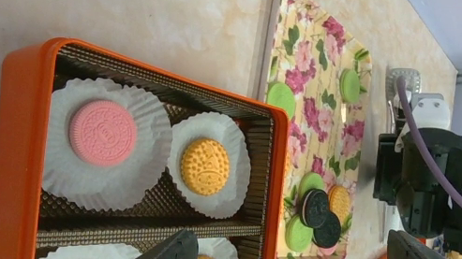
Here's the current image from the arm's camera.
### Sorting the paper liner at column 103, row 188 and the black cookie at column 329, row 232 by pixel x in descending order, which comes first, the black cookie at column 329, row 232 or the paper liner?
[A] the black cookie
[B] the paper liner
[A]

### Measuring sideways from the black cookie at column 329, row 232, which edge of the frame, left or right, could a ruler reach in the shortest distance?
[A] right
[B] left
[A]

### Moving sideways at a steady speed, the paper liner would exit the picture slowest by heading which way, right or left?
[A] left
[B] right
[B]

### Would the black cookie at column 329, row 232 have a bigger row number than the paper liner in an image array where row 0 is the top?
[A] yes
[B] no
[A]

### Would moving the gripper leftward in the image take it from the orange cookie at column 205, row 157 toward the pink cookie at column 103, row 130?
[A] no
[B] yes
[B]

### If you push the pink cookie at column 103, row 130 sideways from its right side, as seen from the camera, does it move toward the gripper or away from the gripper?
[A] toward the gripper
[B] away from the gripper
[B]

